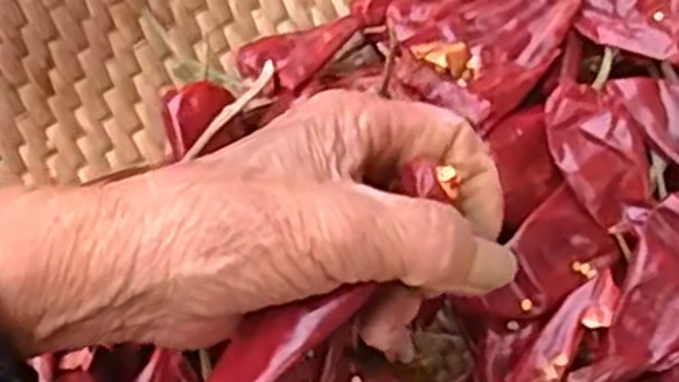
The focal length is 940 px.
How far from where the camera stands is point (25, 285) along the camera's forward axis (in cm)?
24.9

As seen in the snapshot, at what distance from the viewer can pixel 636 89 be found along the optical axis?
401 mm

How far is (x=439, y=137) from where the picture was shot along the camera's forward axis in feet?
0.95

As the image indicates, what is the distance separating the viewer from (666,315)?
1.187ft

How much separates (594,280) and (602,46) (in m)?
0.11

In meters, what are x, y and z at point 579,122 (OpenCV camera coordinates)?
(0.095, -0.027, 0.378)

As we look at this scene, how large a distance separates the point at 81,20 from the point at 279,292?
20.6 cm

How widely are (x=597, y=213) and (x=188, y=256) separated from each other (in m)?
0.19

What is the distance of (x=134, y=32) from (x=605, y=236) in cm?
22.2

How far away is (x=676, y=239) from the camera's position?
0.37m

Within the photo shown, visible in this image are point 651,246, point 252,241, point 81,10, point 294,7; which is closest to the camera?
point 252,241

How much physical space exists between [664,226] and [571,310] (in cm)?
4.9

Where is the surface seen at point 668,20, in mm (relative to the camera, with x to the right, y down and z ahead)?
(136, -70, 399)

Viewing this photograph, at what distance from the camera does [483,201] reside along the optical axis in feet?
0.95

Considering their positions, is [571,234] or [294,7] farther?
[294,7]

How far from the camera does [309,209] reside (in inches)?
9.80

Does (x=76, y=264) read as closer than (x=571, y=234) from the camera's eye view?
Yes

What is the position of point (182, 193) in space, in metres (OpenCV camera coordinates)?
(-0.043, 0.001, 0.252)

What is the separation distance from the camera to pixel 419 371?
1.346 feet

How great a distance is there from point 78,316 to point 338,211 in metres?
0.08

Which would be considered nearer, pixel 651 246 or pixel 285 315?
pixel 285 315

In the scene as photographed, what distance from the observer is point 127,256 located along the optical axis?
0.815 feet

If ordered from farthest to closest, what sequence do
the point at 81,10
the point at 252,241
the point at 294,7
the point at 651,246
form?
the point at 294,7 → the point at 81,10 → the point at 651,246 → the point at 252,241
